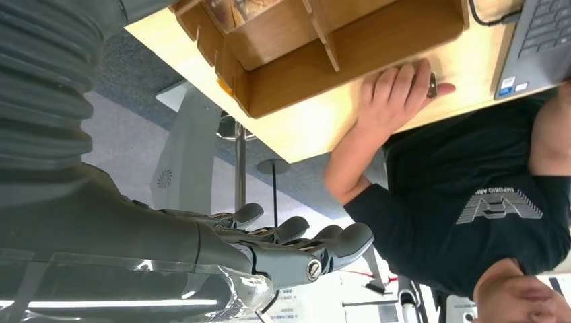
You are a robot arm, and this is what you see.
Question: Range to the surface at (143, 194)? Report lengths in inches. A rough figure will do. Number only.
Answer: 120

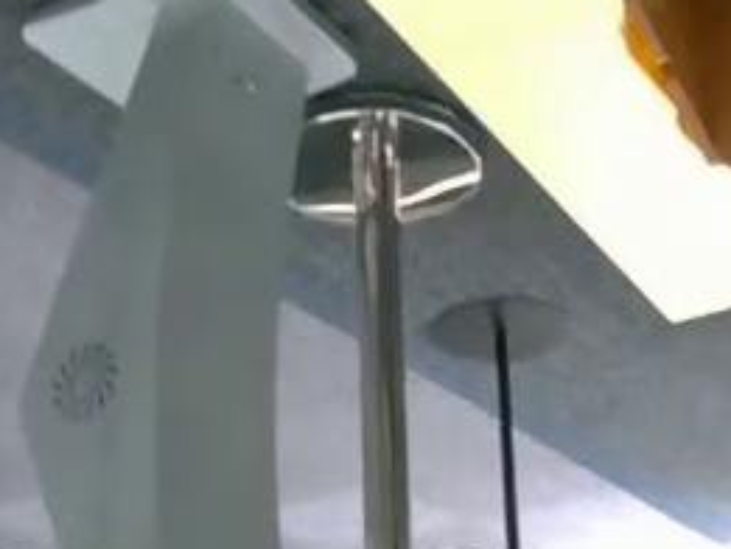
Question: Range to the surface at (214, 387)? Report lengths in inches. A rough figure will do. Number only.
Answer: 56

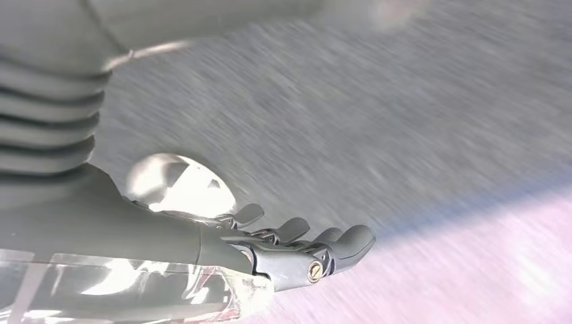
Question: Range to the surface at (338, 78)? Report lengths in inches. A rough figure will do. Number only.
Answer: 29

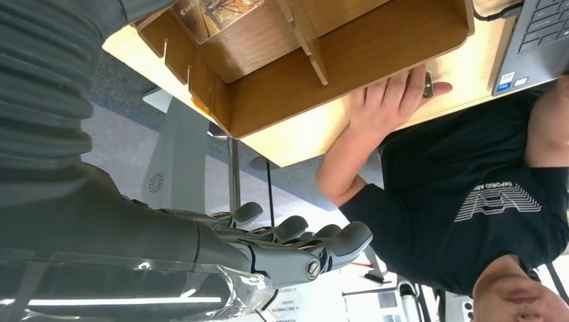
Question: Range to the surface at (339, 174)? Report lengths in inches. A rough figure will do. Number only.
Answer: 24

